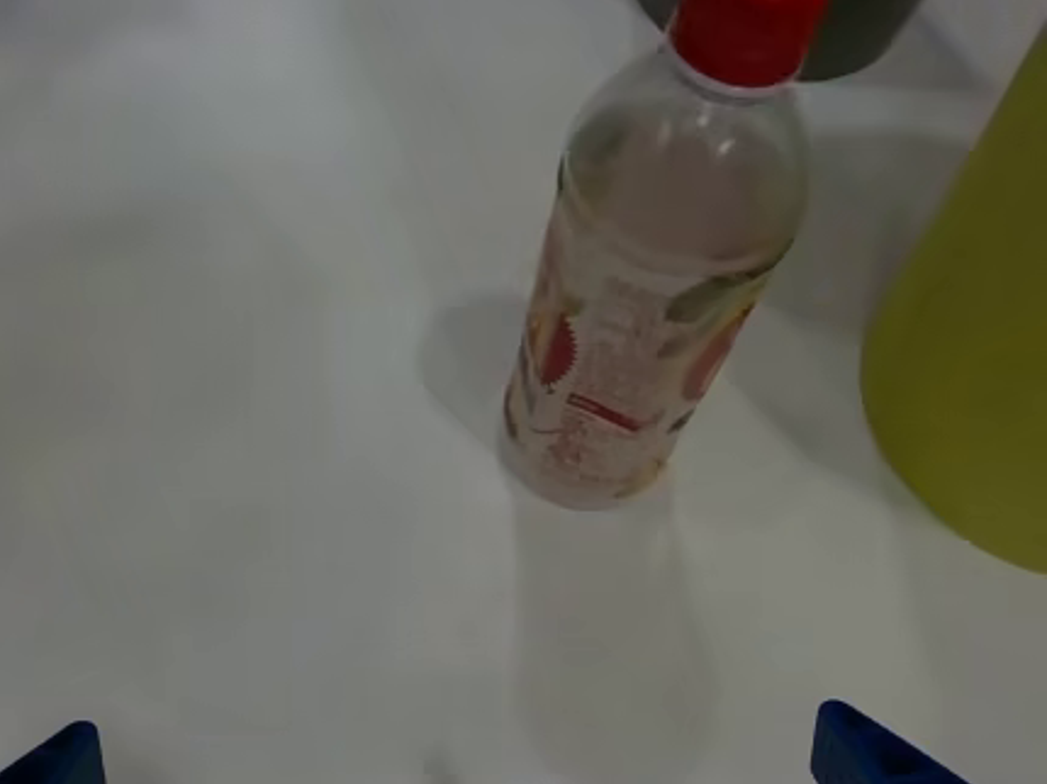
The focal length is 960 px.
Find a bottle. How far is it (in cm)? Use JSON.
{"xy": [680, 196], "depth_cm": 23.6}
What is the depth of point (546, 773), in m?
0.32
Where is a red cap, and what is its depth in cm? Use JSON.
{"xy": [748, 6], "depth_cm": 20.2}
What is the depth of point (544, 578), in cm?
35.8
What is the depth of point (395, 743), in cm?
32.2
